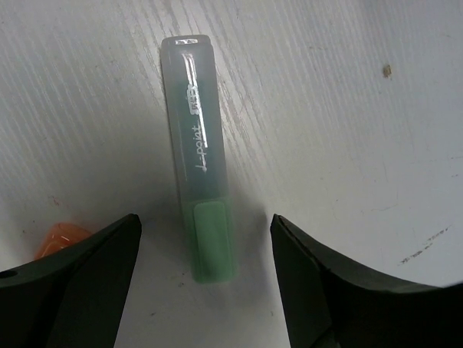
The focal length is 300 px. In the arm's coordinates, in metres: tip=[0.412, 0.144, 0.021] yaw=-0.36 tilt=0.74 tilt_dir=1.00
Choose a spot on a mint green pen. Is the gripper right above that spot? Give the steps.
Mint green pen: pixel (188, 55)
Going straight down, the gripper lands at: (205, 222)
Gap right in the picture ≈ -0.009 m
Gap up in the picture ≈ 0.077 m
Picture right, in the arm's axes = (cos(yaw), sin(yaw)) = (cos(-0.36), sin(-0.36)) = (0.936, -0.352)
Picture up, in the arm's axes = (-sin(yaw), cos(yaw)) = (0.352, 0.936)
Move = gap right · picture right + gap up · picture up = -0.009 · (0.936, -0.352) + 0.077 · (0.352, 0.936) = (0.019, 0.075) m
Goal = tip + move = (0.412, 0.144) + (0.019, 0.075) = (0.431, 0.219) m
Length of the move = √(0.019² + 0.075²) = 0.077 m
Lined up (within 0.02 m)? 0.077 ≥ 0.02, so no
